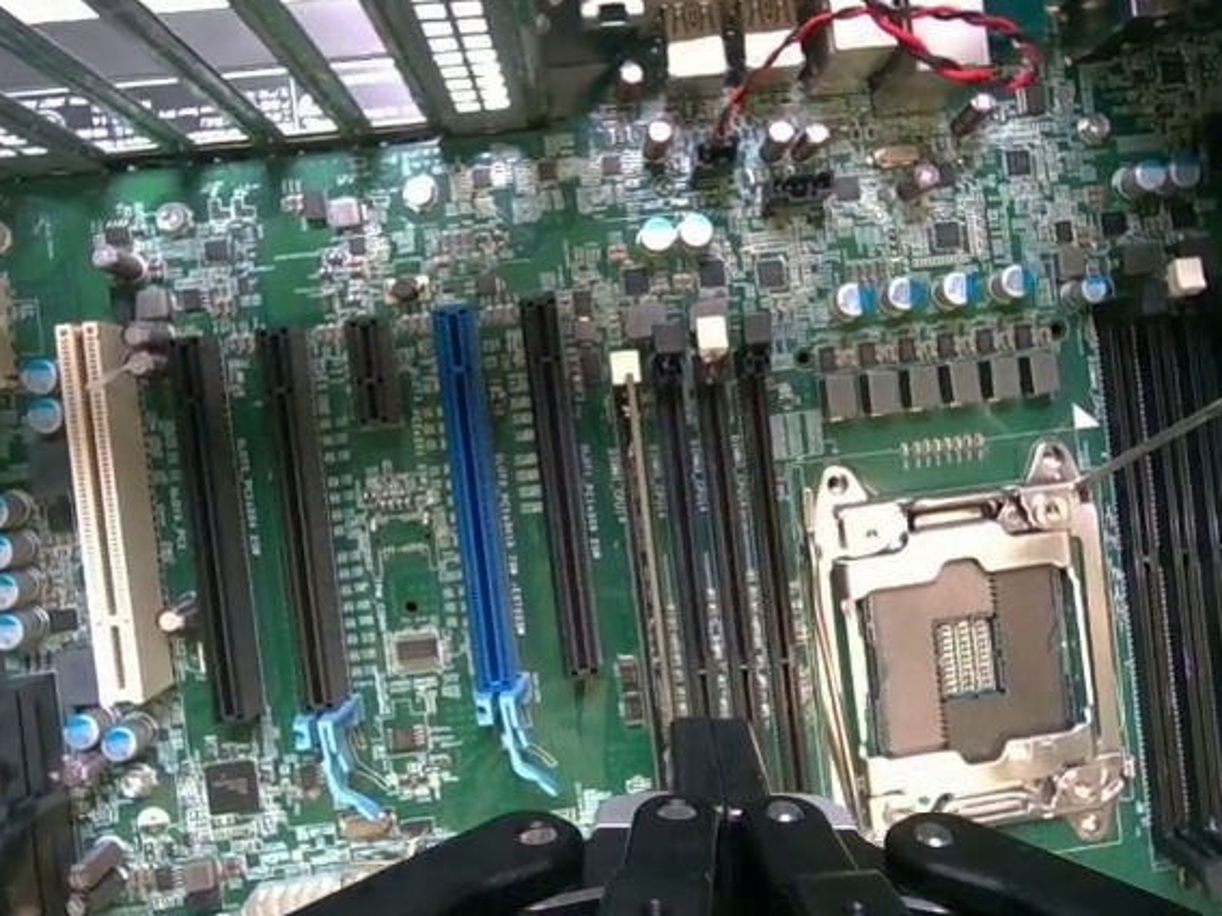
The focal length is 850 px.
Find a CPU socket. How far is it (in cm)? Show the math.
Pixel: (964, 608)
Endpoints: (820, 664), (1111, 637)
Size in the image = √((1111 − 820)² + (664 − 637)²) = 292 px
Real size ≈ 7.7 cm
Distance from the camera = focal length × real size ÷ size in the image = 850 × 7.7 ÷ 292 = 22.4 cm
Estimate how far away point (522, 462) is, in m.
0.208
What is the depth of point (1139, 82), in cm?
21.9
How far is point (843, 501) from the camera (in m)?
0.212
